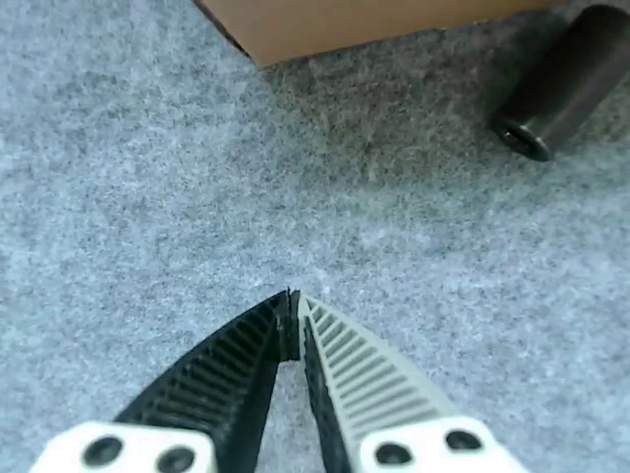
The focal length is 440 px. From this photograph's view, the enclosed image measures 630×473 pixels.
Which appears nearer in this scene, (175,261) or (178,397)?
(178,397)

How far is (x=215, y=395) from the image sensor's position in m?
0.086

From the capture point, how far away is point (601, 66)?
3.94 inches

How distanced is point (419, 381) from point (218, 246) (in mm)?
68

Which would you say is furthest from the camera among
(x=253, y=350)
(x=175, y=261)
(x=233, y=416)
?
(x=175, y=261)

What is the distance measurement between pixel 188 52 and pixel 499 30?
0.273ft

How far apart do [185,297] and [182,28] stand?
0.075 m

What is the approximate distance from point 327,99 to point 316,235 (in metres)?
0.037

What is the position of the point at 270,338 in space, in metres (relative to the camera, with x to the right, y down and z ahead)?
(-0.011, 0.025, 0.107)

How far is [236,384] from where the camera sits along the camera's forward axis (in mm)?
90

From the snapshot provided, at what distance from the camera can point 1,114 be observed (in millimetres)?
130

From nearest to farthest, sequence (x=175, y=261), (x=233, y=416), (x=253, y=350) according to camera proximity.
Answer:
(x=233, y=416) < (x=253, y=350) < (x=175, y=261)

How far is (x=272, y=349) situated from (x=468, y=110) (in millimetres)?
80

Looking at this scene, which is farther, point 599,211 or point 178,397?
point 599,211

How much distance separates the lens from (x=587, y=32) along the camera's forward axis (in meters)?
0.101

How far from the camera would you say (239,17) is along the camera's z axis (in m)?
0.083

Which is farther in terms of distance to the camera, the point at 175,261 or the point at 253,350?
the point at 175,261

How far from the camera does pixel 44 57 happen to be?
0.127 m

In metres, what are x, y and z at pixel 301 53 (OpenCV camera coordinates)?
(-0.003, -0.046, 0.114)

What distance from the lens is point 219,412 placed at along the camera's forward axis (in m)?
0.082

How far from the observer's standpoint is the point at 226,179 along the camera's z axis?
125 millimetres

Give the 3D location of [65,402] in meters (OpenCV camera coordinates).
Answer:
(-0.077, 0.051, 0.137)

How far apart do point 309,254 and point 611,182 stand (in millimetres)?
82
